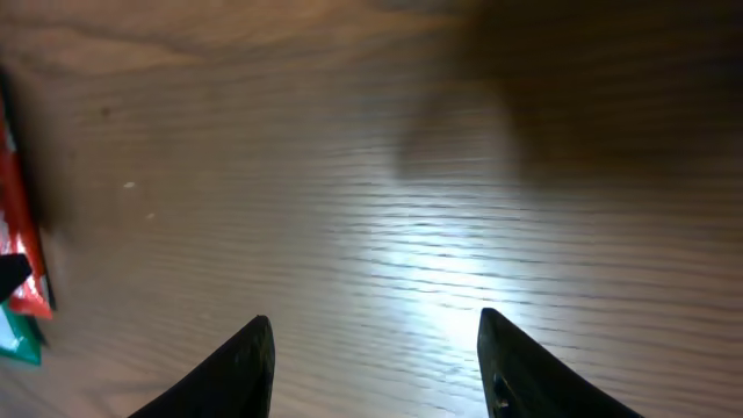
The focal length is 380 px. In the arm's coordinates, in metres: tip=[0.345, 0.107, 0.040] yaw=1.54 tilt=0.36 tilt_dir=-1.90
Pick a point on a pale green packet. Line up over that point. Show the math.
Pale green packet: at (19, 343)
Where the gripper would land: (416, 258)
Error right in the picture ≈ -0.277 m
Error up in the picture ≈ -0.113 m
Picture right, in the arm's axes = (cos(yaw), sin(yaw)) = (cos(1.54), sin(1.54)) = (0.031, 1.000)
Picture up, in the arm's axes = (-sin(yaw), cos(yaw)) = (-1.000, 0.031)
Move = error right * picture right + error up * picture up = -0.277 * (0.031, 1.000) + (-0.113) * (-1.000, 0.031) = (0.104, -0.281) m
Target = tip + move = (0.345, 0.107) + (0.104, -0.281) = (0.449, -0.174) m
Length of the move = sqrt(0.104^2 + (-0.281)^2) = 0.300 m
Lined up before the move (within 0.02 m)? 0.300 >= 0.02, so no
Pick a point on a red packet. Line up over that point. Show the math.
Red packet: at (19, 232)
Where the gripper would land: (416, 258)
Error right in the picture ≈ -0.234 m
Error up in the picture ≈ -0.022 m, ignoring height (the point only appears above the landing spot because of the viewpoint)
Picture right, in the arm's axes = (cos(yaw), sin(yaw)) = (cos(1.54), sin(1.54)) = (0.031, 1.000)
Picture up, in the arm's axes = (-sin(yaw), cos(yaw)) = (-1.000, 0.031)
Move = error right * picture right + error up * picture up = -0.234 * (0.031, 1.000) + (-0.022) * (-1.000, 0.031) = (0.015, -0.235) m
Target = tip + move = (0.345, 0.107) + (0.015, -0.235) = (0.360, -0.128) m
Length of the move = sqrt(0.015^2 + (-0.235)^2) = 0.235 m
Lined up before the move (within 0.02 m)? 0.235 >= 0.02, so no
